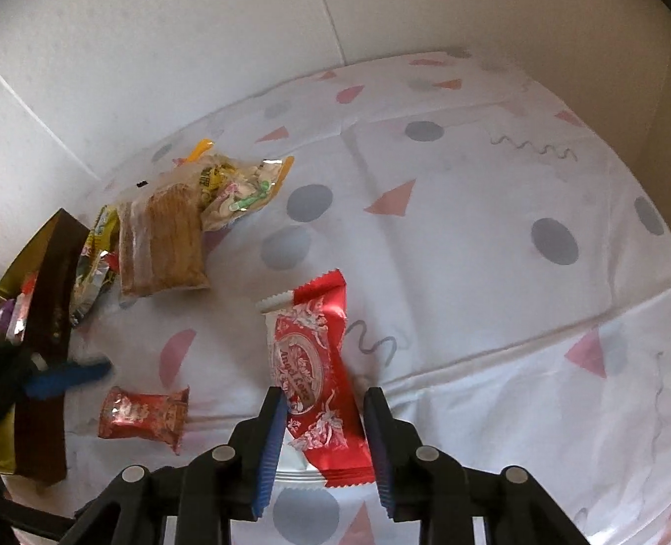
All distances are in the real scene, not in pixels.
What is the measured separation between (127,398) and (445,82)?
0.360m

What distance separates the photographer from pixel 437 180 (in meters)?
0.177

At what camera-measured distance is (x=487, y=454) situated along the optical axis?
0.100 meters

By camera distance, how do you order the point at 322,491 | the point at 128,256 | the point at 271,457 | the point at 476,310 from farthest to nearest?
the point at 128,256 > the point at 476,310 > the point at 322,491 > the point at 271,457

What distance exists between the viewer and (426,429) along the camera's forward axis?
0.112 m

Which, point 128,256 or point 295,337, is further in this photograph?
point 128,256

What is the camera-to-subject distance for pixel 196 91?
11.91 inches

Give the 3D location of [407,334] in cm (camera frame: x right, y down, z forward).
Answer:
(3.3, 2.8, 13.6)

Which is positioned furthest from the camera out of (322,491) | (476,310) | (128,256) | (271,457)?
(128,256)

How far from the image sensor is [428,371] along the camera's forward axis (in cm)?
12.5

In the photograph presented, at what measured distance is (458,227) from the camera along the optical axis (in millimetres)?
157

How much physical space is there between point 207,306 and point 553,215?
0.713 feet

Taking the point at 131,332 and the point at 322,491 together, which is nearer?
the point at 322,491

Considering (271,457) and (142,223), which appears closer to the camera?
(271,457)

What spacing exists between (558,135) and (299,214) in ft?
0.714

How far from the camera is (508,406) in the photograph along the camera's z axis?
108 millimetres

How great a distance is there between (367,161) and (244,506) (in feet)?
0.657

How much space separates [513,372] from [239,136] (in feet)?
0.925

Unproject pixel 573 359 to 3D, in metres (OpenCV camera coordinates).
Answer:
(0.116, 0.037, 0.109)

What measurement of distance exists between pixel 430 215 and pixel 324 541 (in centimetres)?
17.6

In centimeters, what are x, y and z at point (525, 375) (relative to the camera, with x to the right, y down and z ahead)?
(8.7, 4.4, 11.2)

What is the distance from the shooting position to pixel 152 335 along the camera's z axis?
0.172 m

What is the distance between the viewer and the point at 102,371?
0.139m
